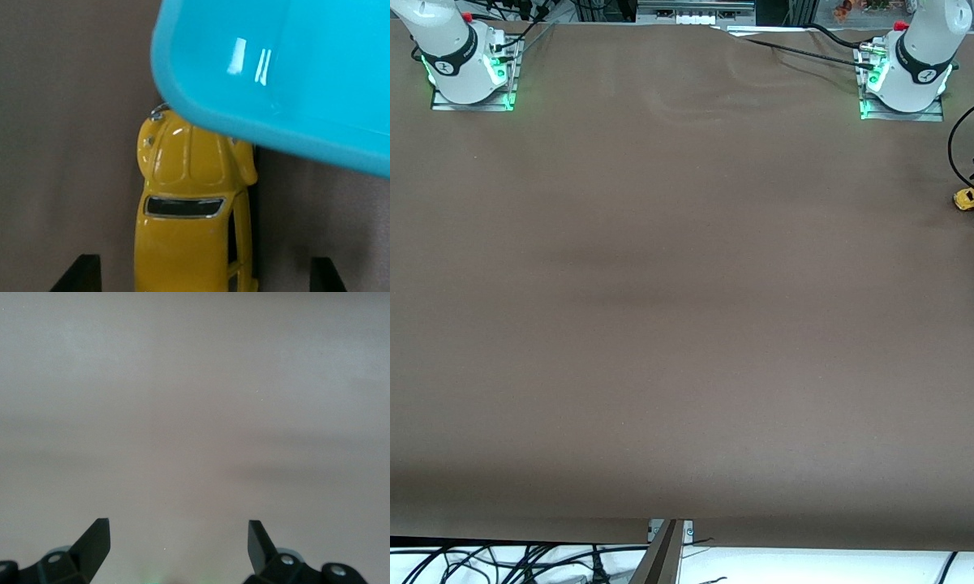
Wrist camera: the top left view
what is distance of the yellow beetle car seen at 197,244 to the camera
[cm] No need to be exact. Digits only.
15
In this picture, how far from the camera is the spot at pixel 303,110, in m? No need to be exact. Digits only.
0.16
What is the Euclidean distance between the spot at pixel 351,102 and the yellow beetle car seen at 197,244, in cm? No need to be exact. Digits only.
8
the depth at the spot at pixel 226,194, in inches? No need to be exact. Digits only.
6
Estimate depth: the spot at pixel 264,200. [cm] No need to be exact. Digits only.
18
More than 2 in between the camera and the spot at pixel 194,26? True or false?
True
